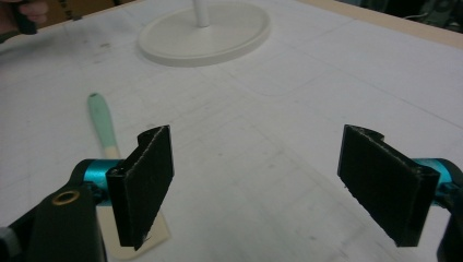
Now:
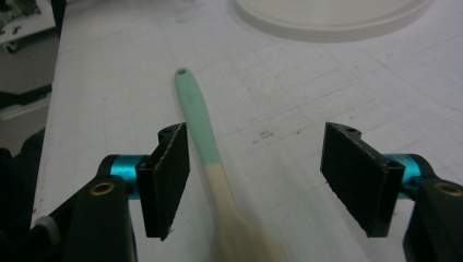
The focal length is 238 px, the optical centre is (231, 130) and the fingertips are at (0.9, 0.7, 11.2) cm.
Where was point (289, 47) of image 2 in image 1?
[175, 71]
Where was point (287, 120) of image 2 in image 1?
[166, 116]
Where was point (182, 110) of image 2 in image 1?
[92, 119]
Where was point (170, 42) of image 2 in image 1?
[87, 77]
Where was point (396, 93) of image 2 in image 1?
[236, 90]
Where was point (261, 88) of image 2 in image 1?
[151, 99]
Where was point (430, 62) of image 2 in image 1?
[260, 71]
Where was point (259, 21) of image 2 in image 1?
[154, 56]
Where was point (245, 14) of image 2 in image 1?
[145, 53]
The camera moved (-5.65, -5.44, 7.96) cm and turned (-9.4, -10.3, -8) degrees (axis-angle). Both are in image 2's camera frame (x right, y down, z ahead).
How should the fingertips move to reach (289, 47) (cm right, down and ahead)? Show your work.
Match in image 1: (175, 71)
Lens distortion: small
Corrected for the turn = (175, 71) rotated by (9.4, 10.3, 8) degrees = (229, 25)
Shift in x = 229 - 289 = -60 px
Pixels from centre = 229 - 231 = -2 px
Depth = (focal length * move right - pixels from centre * move ahead) / shift = (238 * (-5.65) - (-2) * 7.96) / (-60) = (-1344.7 - (-15.92)) / (-60) = -1328.78 / (-60) = 22.1 cm
Right of the camera = (x - centre x) * depth / focal length = (289 - 231) * 22.1 / 238 = 5.4 cm
Down from the camera = (y - centre y) * depth / focal length = (47 - 130) * 22.1 / 238 = -7.7 cm
Offset = (right, down, depth) - fingertips = (5.4, -7.7, 22.1) - (0.9, 0.7, 11.2) = (4.5, -8.4, 10.9) cm
Between the fingers? no
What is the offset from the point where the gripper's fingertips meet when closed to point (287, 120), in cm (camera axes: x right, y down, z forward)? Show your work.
Match in image 1: (166, 116)
Lens distortion: small
Corrected for the turn = (166, 116) rotated by (9.4, 10.3, 8) degrees = (214, 71)
Shift in x = 214 - 287 = -73 px
Pixels from centre = 214 - 231 = -17 px
Depth = (focal length * move right - pixels from centre * move ahead) / shift = (238 * (-5.65) - (-17) * 7.96) / (-73) = (-1344.7 - (-135.32)) / (-73) = -1209.38 / (-73) = 16.6 cm
Right of the camera = (x - centre x) * depth / focal length = (287 - 231) * 16.6 / 238 = 3.9 cm
Down from the camera = (y - centre y) * depth / focal length = (120 - 130) * 16.6 / 238 = -0.7 cm
Offset = (right, down, depth) - fingertips = (3.9, -0.7, 16.6) - (0.9, 0.7, 11.2) = (3.0, -1.4, 5.4) cm
Between the fingers? no
